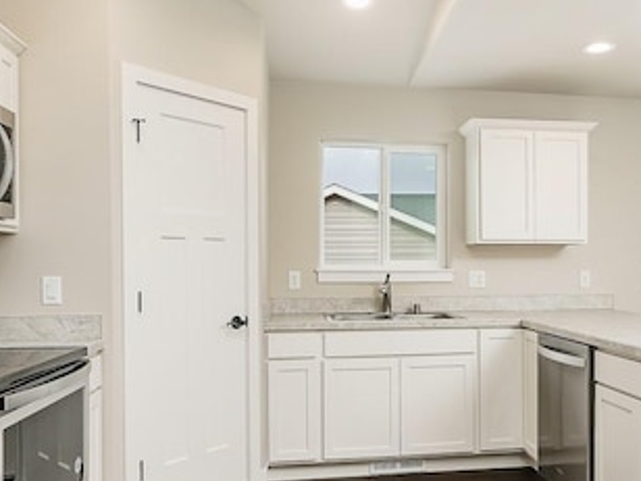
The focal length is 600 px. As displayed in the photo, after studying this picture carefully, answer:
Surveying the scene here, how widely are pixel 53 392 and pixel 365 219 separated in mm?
2514

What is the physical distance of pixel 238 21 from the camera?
10.9 feet

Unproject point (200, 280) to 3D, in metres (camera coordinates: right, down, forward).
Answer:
(-0.57, 0.20, 3.11)

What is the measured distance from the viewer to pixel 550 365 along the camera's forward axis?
118 inches

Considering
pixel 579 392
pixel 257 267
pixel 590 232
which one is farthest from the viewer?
pixel 590 232

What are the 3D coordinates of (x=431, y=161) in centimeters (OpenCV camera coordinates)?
(82, -57, 426)

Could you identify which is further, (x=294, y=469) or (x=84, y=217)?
(x=294, y=469)

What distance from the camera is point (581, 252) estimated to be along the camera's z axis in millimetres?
4140

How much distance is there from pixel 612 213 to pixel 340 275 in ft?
6.71

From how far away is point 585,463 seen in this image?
2.59 meters

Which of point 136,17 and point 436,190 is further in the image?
point 436,190

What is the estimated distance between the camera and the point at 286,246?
4140 mm

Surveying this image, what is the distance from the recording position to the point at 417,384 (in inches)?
135

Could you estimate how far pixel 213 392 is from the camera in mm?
3131

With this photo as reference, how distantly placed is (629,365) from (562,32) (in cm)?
174

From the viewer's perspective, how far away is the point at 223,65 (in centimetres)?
325

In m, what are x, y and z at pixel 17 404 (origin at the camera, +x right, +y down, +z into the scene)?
(-0.88, 0.49, 1.92)

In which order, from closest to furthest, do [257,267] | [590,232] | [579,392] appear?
[579,392], [257,267], [590,232]

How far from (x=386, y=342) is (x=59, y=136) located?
193cm

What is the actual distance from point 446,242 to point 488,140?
0.78 metres

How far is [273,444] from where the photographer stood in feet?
11.2

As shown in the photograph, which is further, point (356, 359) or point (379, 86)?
point (379, 86)

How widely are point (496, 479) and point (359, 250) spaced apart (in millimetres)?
1746
